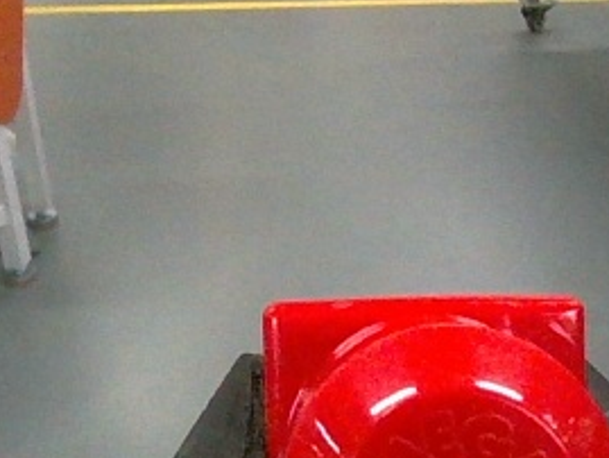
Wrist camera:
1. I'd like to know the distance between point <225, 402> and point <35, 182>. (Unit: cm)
193.6
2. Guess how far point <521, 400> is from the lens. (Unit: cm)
6.8
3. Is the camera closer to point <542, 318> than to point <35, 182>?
yes
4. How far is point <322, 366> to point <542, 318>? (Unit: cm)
2.2
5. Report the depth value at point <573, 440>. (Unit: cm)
6.9
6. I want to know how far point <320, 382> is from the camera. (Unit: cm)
7.6
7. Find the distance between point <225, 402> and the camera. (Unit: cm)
8.0
